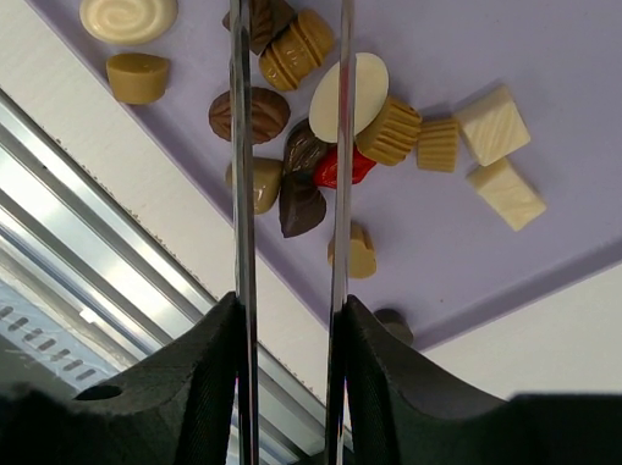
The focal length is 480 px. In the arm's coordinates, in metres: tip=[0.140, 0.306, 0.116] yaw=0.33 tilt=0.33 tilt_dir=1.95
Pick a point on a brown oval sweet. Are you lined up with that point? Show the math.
Brown oval sweet: pixel (269, 106)
Going straight down, the gripper lands at: (297, 188)
Error right in the image ≈ -0.012 m
Error up in the image ≈ 0.036 m
Image right, in the arm's axes = (cos(yaw), sin(yaw)) = (cos(0.33), sin(0.33)) = (0.946, 0.324)
Image up, in the arm's axes = (-sin(yaw), cos(yaw)) = (-0.324, 0.946)
Move = error right × image right + error up × image up = -0.012 × (0.946, 0.324) + 0.036 × (-0.324, 0.946) = (-0.023, 0.030) m
New position = tip + move = (0.140, 0.306) + (-0.023, 0.030) = (0.117, 0.336) m
Distance to move = √((-0.023)² + 0.030²) = 0.038 m
Lined up (within 0.02 m)? 0.038 ≥ 0.02, so no
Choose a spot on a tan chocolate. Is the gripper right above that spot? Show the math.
Tan chocolate: pixel (136, 73)
Going straight down, the gripper lands at: (297, 188)
Error right in the image ≈ -0.064 m
Error up in the image ≈ 0.051 m
Image right, in the arm's axes = (cos(yaw), sin(yaw)) = (cos(0.33), sin(0.33)) = (0.946, 0.324)
Image up, in the arm's axes = (-sin(yaw), cos(yaw)) = (-0.324, 0.946)
Move = error right × image right + error up × image up = -0.064 × (0.946, 0.324) + 0.051 × (-0.324, 0.946) = (-0.077, 0.028) m
New position = tip + move = (0.140, 0.306) + (-0.077, 0.028) = (0.063, 0.334) m
Distance to move = √((-0.077)² + 0.028²) = 0.082 m
Lined up (within 0.02 m)? 0.082 ≥ 0.02, so no
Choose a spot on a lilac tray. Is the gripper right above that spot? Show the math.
Lilac tray: pixel (582, 29)
Going straight down, the gripper lands at: (297, 188)
Error right in the image ≈ 0.118 m
Error up in the image ≈ 0.066 m
Image right, in the arm's axes = (cos(yaw), sin(yaw)) = (cos(0.33), sin(0.33)) = (0.946, 0.324)
Image up, in the arm's axes = (-sin(yaw), cos(yaw)) = (-0.324, 0.946)
Move = error right × image right + error up × image up = 0.118 × (0.946, 0.324) + 0.066 × (-0.324, 0.946) = (0.090, 0.101) m
New position = tip + move = (0.140, 0.306) + (0.090, 0.101) = (0.230, 0.407) m
Distance to move = √(0.090² + 0.101²) = 0.135 m
Lined up (within 0.02 m)? 0.135 ≥ 0.02, so no
